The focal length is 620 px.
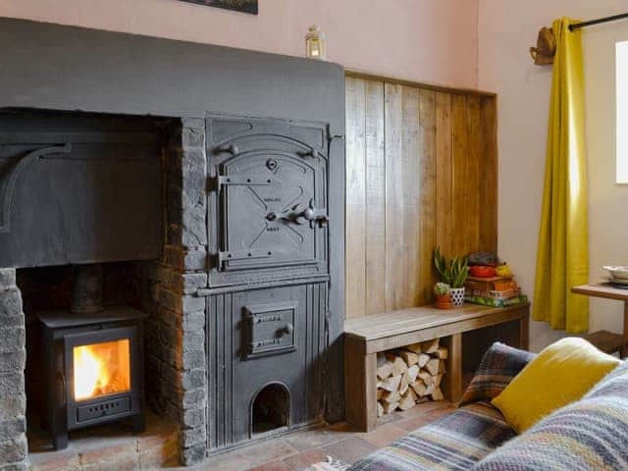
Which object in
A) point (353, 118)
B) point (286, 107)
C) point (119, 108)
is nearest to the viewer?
point (119, 108)

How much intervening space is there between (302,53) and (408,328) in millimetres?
1583

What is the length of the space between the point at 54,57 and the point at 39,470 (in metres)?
1.62

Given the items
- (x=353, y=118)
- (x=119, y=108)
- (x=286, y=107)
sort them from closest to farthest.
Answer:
(x=119, y=108) → (x=286, y=107) → (x=353, y=118)

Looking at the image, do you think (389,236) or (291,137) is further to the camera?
(389,236)

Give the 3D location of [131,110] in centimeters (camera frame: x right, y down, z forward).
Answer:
(-75, -51, 255)

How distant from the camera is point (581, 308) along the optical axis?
360 cm

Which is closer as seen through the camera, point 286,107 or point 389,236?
point 286,107

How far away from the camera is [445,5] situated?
3990 millimetres

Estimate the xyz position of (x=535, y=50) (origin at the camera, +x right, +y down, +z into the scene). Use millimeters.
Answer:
(1349, -1128, 3785)

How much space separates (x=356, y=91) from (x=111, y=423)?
217 cm

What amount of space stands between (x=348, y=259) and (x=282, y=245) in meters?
0.63

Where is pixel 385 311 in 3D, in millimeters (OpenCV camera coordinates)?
(427, 456, 3723)

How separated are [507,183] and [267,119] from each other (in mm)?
1901

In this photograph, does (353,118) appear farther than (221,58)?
Yes

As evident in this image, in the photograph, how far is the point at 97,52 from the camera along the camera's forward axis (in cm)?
246

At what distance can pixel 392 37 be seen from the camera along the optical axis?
3.71m

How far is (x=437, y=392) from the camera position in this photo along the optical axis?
3639 millimetres

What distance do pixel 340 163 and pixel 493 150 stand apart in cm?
143

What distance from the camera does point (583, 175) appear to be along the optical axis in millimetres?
3639

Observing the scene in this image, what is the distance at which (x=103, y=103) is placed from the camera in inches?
97.7

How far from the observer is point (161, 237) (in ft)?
9.48

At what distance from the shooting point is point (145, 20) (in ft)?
9.33
